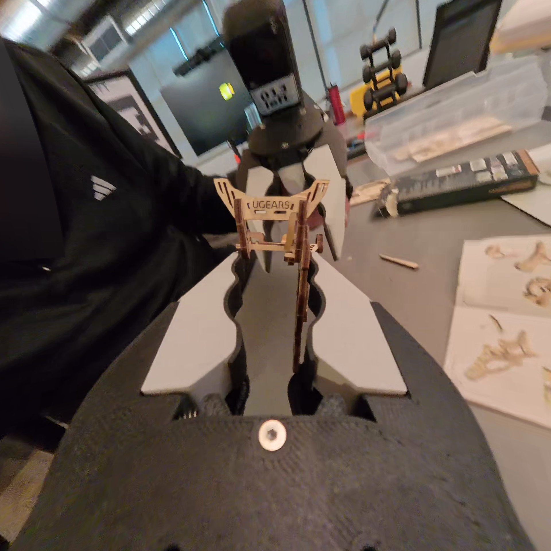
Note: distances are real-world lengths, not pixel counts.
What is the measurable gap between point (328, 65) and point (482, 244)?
5.345m

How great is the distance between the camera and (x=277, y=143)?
0.213 metres

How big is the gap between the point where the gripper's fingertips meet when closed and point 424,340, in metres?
0.163

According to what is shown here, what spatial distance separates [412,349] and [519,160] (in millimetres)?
417

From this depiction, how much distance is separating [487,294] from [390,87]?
123.1 cm

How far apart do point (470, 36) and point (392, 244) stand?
65.41 inches

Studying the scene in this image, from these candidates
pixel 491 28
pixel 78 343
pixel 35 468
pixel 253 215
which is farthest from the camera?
pixel 35 468

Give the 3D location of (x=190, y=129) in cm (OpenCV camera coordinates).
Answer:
(-135.0, -231.6, 366.9)

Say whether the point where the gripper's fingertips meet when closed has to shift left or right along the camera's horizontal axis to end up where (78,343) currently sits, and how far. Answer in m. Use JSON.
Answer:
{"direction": "left", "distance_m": 0.242}

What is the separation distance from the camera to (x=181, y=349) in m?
0.072

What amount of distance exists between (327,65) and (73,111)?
525.0 cm

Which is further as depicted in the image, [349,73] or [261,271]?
[349,73]

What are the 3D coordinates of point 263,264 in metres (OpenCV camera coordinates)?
(-0.010, -0.009, 0.186)

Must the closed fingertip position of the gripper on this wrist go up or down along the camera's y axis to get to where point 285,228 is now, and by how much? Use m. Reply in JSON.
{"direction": "up", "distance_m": 0.096}

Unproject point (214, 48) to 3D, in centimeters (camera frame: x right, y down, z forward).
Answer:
(-79.0, -292.8, 298.0)

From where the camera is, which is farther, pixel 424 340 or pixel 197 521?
pixel 424 340

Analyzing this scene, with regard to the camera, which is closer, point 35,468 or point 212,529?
point 212,529

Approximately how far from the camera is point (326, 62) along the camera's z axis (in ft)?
13.267

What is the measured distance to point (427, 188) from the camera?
14.26 inches

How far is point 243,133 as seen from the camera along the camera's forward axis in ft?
11.677

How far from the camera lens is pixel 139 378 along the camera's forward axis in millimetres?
64

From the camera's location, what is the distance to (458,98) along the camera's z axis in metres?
0.425

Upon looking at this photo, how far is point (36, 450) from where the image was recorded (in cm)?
139.9

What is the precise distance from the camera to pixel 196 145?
3792mm

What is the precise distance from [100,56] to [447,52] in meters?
5.108

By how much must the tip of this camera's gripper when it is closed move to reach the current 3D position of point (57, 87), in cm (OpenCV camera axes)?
(-28.1, -22.6, 14.5)

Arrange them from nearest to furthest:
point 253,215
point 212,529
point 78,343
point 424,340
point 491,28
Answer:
point 212,529
point 253,215
point 424,340
point 78,343
point 491,28
